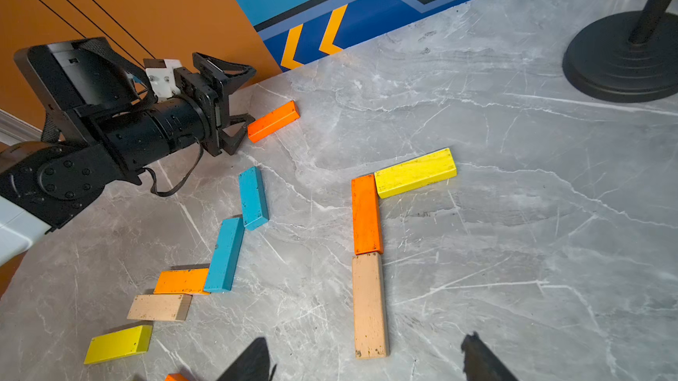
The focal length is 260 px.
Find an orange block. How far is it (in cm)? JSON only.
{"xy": [285, 115], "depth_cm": 42.8}
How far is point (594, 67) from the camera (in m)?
0.282
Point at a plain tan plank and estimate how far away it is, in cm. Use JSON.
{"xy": [371, 322], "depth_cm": 24.7}
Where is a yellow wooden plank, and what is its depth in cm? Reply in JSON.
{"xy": [410, 175], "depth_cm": 30.1}
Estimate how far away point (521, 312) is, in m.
0.224
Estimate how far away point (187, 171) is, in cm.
47.5
